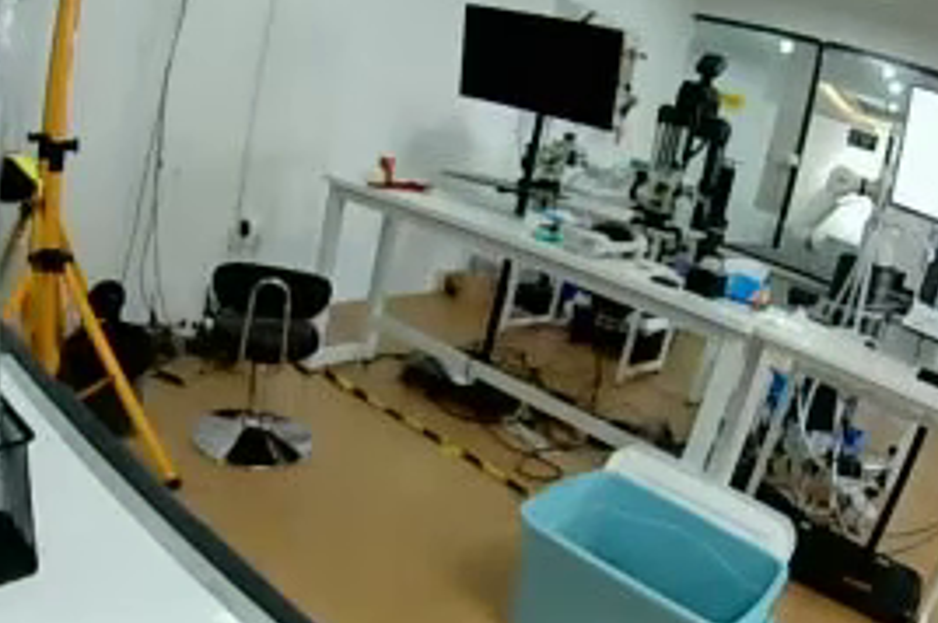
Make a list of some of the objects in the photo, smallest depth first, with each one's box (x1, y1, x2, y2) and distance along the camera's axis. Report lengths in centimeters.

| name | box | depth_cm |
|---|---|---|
| black stool | [192, 262, 332, 469] | 186.8 |
| black computer monitor | [458, 4, 623, 130] | 235.0 |

